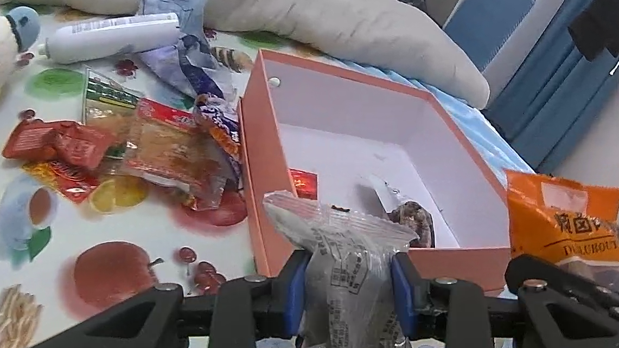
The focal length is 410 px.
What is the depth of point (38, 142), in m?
0.348
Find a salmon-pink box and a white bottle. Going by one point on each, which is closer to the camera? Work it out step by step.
Salmon-pink box: at (338, 123), depth ≈ 66.0 cm
White bottle: at (139, 33), depth ≈ 53.9 cm
Comparison: 53.9 < 66.0
Closer to the camera: white bottle
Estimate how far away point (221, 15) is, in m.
0.759
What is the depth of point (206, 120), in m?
0.466
